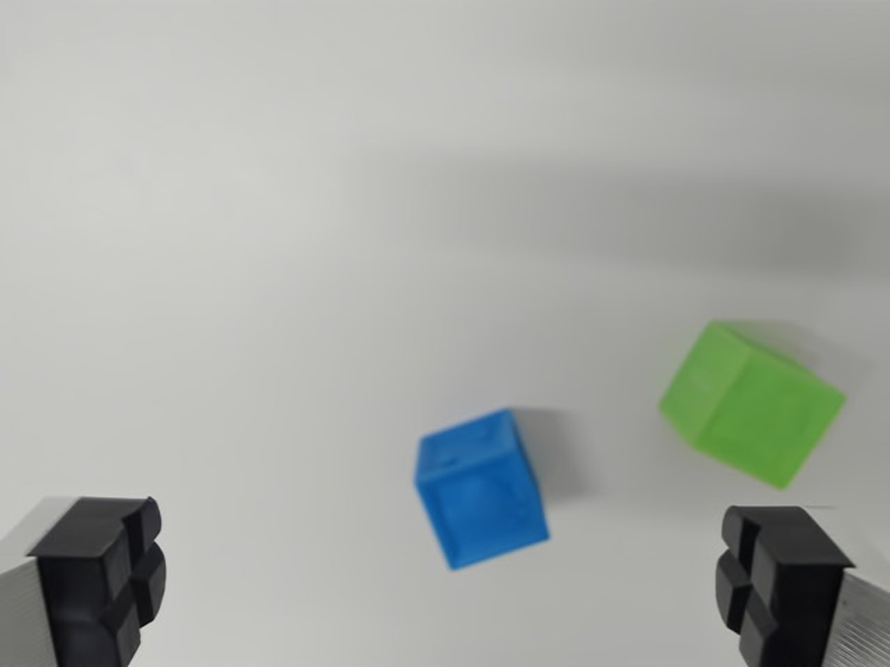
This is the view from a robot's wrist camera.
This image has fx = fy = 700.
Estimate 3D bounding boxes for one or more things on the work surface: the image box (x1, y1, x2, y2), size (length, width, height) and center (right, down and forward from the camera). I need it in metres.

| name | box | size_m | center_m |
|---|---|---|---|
| green cube | [661, 322, 846, 488] | [0.059, 0.056, 0.052] | [0.151, 0.033, 0.358] |
| blue cube | [416, 410, 549, 568] | [0.055, 0.055, 0.054] | [0.020, 0.078, 0.372] |

